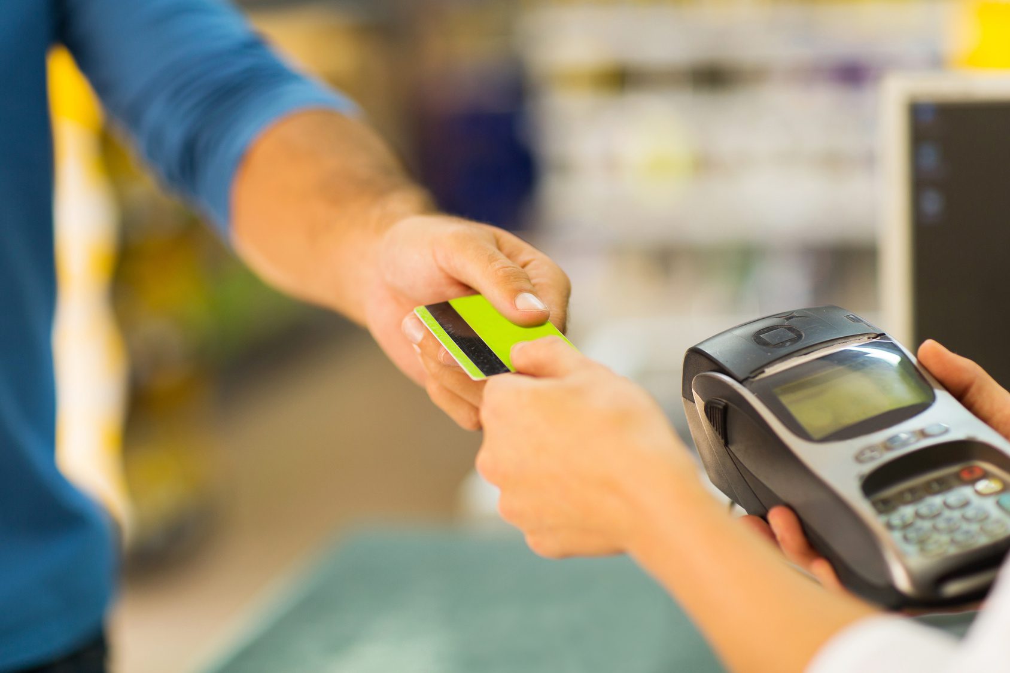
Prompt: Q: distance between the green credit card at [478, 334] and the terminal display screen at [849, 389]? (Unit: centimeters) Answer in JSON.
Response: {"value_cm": 16.2}

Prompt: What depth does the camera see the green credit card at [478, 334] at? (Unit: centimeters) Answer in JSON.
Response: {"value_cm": 68.5}

